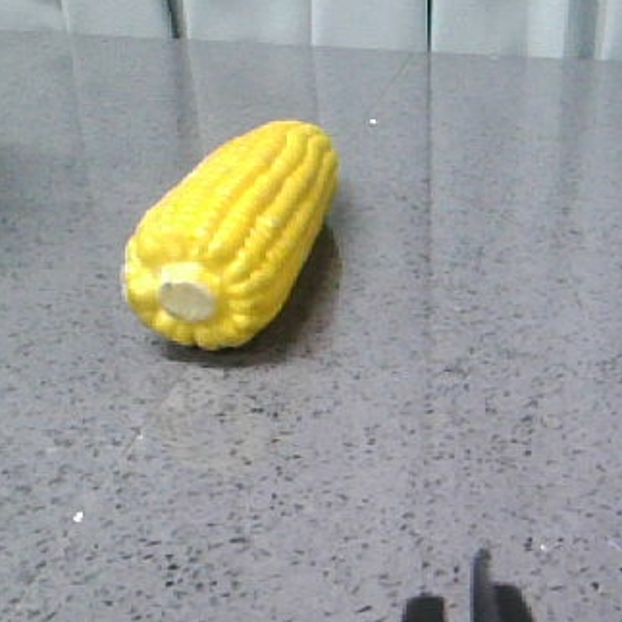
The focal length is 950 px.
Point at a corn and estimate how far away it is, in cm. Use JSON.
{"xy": [233, 232], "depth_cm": 28.9}
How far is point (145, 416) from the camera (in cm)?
27.9
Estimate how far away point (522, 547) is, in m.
0.23
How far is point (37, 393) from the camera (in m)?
0.29
